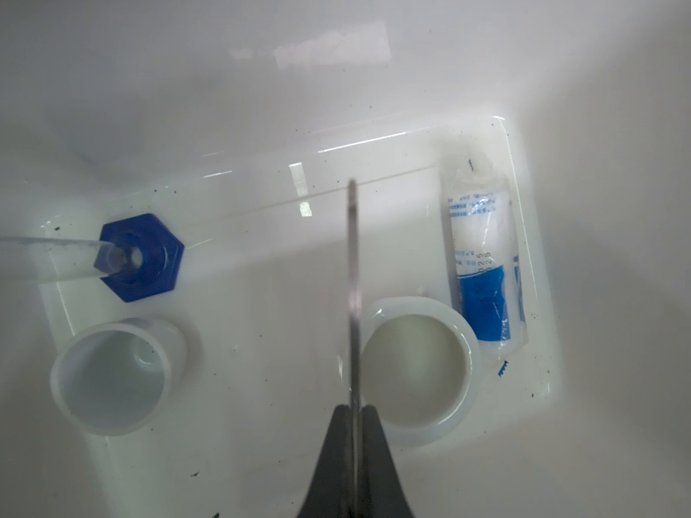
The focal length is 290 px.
Operator: Estimate how far from the lens the point at x=439, y=79 is.
Robot: 12.4 cm
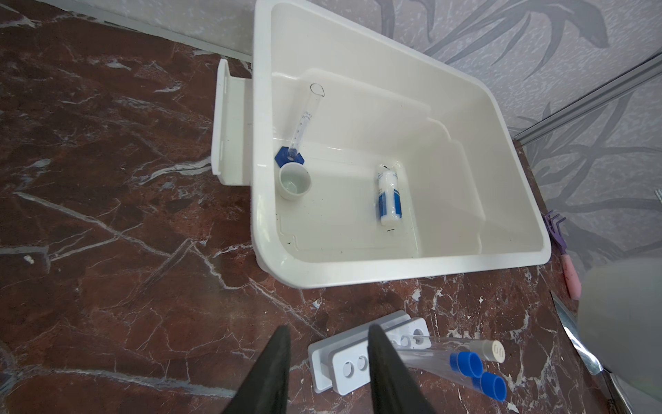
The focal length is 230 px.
Operator: Estimate how far from the lens the point at x=123, y=263 is.
Robot: 23.4 cm
